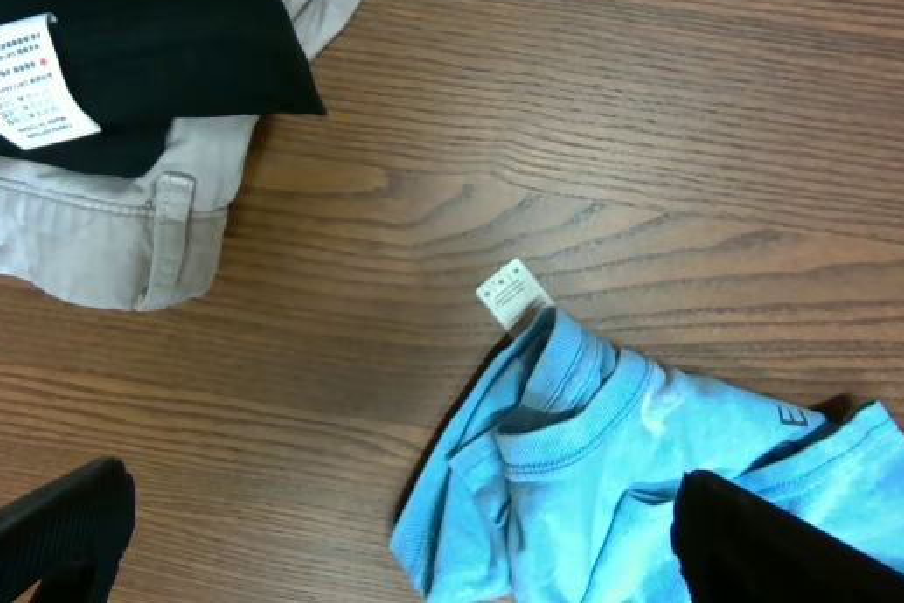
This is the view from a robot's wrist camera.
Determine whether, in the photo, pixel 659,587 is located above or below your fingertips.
Below.
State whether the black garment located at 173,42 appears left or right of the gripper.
left
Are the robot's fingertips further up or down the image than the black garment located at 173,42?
Down.
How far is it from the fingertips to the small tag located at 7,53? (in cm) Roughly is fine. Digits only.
15
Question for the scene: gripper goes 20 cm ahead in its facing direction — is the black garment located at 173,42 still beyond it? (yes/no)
No.
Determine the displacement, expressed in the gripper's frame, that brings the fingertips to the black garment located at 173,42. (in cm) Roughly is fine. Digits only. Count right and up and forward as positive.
(-6, 6, 10)
